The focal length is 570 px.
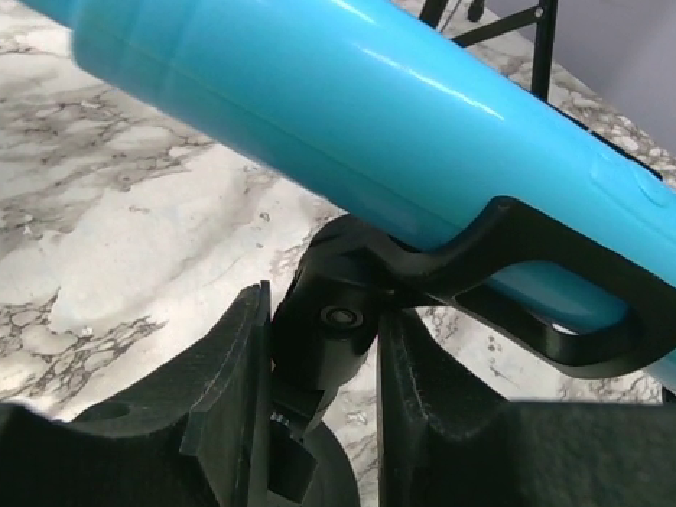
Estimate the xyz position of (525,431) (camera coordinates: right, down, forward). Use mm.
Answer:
(11, 10, 32)

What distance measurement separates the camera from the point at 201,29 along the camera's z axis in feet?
0.25

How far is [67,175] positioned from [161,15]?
312mm

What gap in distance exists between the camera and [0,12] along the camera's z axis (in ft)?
1.42

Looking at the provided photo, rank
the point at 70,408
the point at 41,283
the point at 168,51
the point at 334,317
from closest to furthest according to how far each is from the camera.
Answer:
the point at 168,51, the point at 334,317, the point at 70,408, the point at 41,283

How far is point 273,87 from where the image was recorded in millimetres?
82

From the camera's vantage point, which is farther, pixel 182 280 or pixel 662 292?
pixel 182 280

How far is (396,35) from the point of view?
0.276 ft

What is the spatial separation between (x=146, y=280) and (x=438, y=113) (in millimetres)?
271

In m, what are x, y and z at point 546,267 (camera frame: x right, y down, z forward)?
(0.036, 0.002, 0.097)

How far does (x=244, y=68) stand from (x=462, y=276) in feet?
0.16

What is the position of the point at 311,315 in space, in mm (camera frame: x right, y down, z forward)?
(-6, 13, 121)

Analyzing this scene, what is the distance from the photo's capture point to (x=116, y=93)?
0.41 meters

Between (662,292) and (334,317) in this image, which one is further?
(334,317)

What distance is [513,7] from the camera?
0.70 metres

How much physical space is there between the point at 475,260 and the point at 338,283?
3.1 cm

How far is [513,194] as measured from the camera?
3.53 inches

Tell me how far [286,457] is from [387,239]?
0.06m

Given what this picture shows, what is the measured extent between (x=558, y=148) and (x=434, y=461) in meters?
0.07

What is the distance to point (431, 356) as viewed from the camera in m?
0.10

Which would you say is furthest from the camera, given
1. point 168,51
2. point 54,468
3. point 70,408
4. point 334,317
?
point 70,408

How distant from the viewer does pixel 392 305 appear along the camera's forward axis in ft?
0.39

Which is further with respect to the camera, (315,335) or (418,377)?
(315,335)
